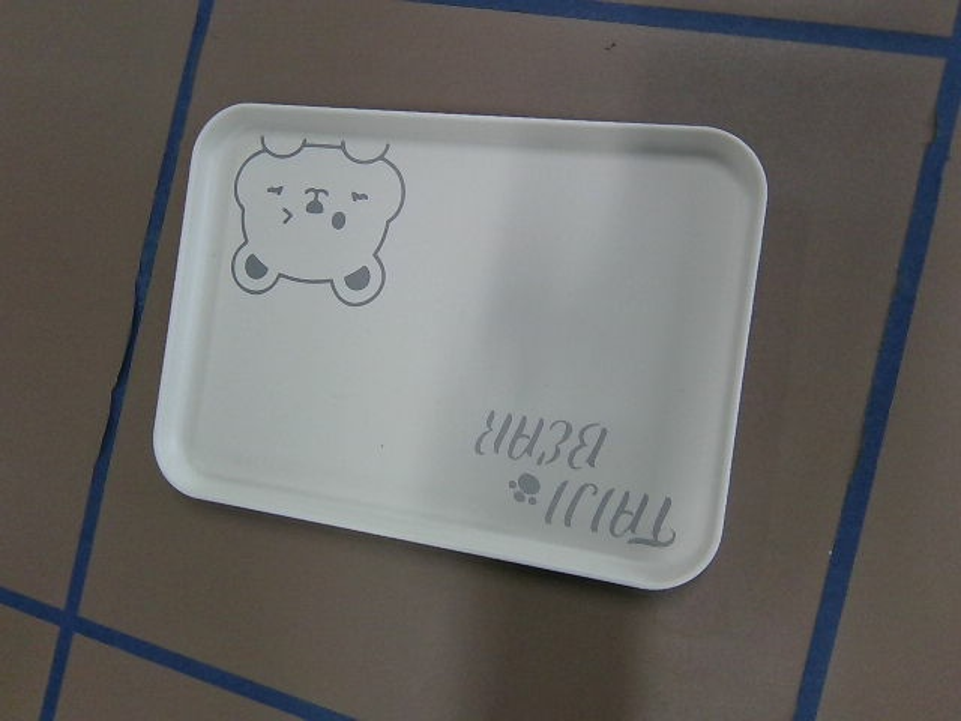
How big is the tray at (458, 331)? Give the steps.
Actual size ≈ 30.8 cm
Opposite edges: (174, 291), (743, 367)
Size in pixels = sqrt((743 - 174)^2 + (367 - 291)^2) = 574 px
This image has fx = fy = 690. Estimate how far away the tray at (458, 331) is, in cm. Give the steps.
Distance from the camera = focal length * actual size / size in pixels = 690 * 30.8 / 574 = 37.0 cm
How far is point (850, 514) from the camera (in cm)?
32.1
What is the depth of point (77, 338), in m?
0.42
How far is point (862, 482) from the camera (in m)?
0.32
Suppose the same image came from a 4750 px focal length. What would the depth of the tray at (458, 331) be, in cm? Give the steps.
Distance from the camera = focal length * actual size / size in pixels = 4750 * 30.8 / 574 = 254.9 cm
